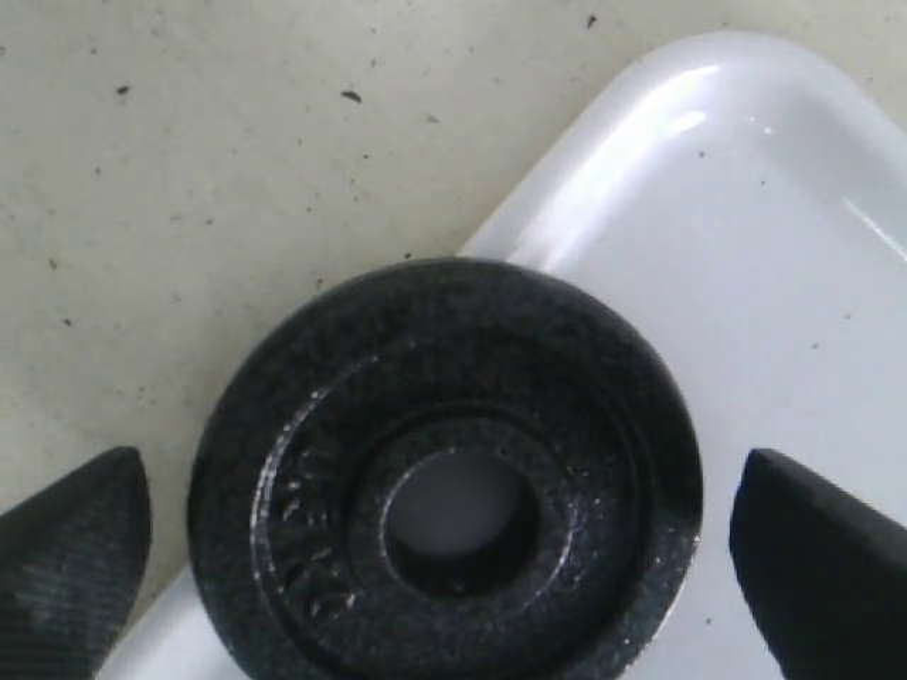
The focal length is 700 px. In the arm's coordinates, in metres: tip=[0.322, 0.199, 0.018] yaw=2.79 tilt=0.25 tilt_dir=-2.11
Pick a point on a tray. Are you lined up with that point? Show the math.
Tray: at (723, 197)
Spot straight below the gripper: (447, 488)
Offset right in the image ≈ 0.055 m
Offset up in the image ≈ 0.053 m
Image right, in the arm's axes = (cos(yaw), sin(yaw)) = (cos(2.79), sin(2.79)) = (-0.939, 0.344)
Image up, in the arm's axes = (-sin(yaw), cos(yaw)) = (-0.344, -0.939)
Move = offset right * image right + offset up * image up = 0.055 * (-0.939, 0.344) + 0.053 * (-0.344, -0.939) = (-0.070, -0.031) m
Target = tip + move = (0.322, 0.199) + (-0.070, -0.031) = (0.252, 0.168) m
Distance to move = sqrt((-0.070)^2 + (-0.031)^2) = 0.077 m
Lined up (within 0.02 m)? 0.077 >= 0.02, so no
